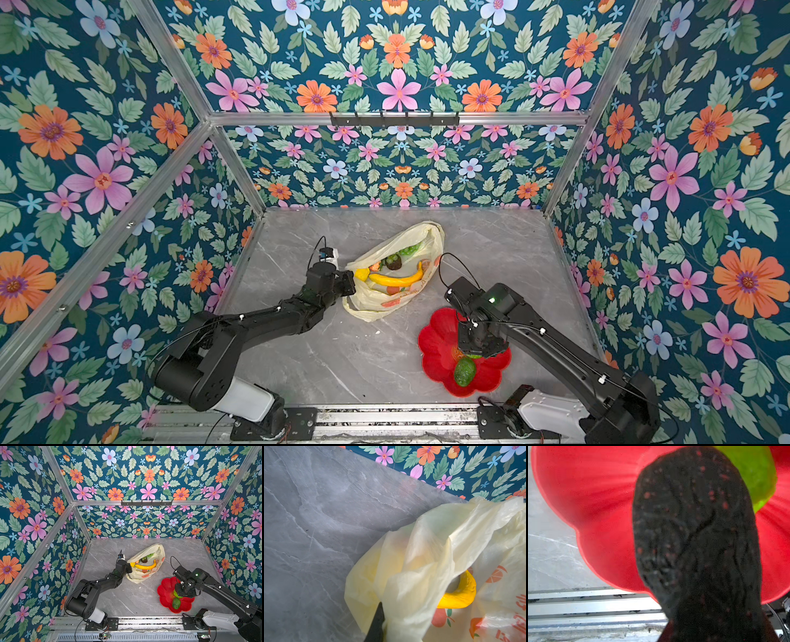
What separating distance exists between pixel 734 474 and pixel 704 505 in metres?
0.019

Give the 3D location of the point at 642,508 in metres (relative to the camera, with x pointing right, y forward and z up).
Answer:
(-0.006, 0.075, 0.013)

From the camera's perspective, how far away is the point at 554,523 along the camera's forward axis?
10.28 inches

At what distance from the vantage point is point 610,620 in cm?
32.9

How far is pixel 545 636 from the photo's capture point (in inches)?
14.82

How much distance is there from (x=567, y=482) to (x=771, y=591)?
213 millimetres

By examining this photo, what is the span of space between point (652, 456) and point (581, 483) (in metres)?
0.067

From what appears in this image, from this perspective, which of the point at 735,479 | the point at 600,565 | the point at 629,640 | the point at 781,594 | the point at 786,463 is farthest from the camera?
the point at 629,640

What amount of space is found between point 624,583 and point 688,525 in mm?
158

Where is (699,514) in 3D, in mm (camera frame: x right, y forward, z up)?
(15, 68, 10)

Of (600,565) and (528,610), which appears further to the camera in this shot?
(528,610)

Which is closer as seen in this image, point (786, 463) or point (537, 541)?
point (786, 463)

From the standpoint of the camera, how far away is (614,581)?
21.4 cm

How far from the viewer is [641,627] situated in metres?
0.316

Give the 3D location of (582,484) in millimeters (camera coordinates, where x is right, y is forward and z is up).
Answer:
(-65, 184, 52)

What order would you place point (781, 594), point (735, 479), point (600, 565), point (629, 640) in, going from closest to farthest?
point (735, 479), point (781, 594), point (600, 565), point (629, 640)

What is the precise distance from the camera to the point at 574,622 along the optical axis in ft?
1.153

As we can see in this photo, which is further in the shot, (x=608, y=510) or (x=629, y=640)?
(x=629, y=640)

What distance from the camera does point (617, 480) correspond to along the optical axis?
19.4 centimetres

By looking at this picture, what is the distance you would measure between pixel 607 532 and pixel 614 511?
0.066ft

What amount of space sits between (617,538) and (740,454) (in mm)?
151

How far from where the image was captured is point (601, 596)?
310 millimetres

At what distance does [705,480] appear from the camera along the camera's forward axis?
6.8cm
